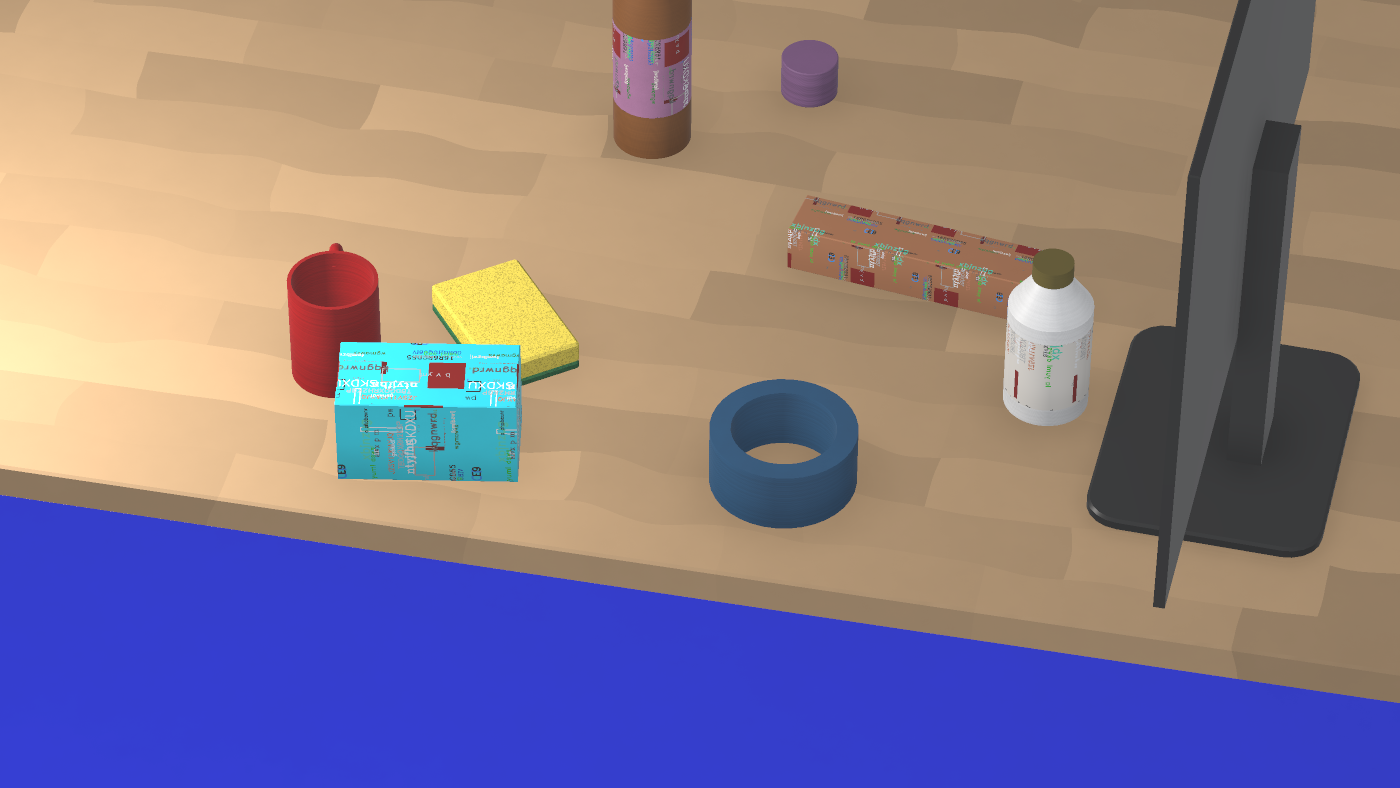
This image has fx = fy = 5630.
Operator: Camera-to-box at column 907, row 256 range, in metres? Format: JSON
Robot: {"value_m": 4.17}
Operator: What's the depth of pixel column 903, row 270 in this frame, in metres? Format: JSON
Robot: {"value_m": 4.18}
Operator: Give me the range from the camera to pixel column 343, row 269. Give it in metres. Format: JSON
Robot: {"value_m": 4.11}
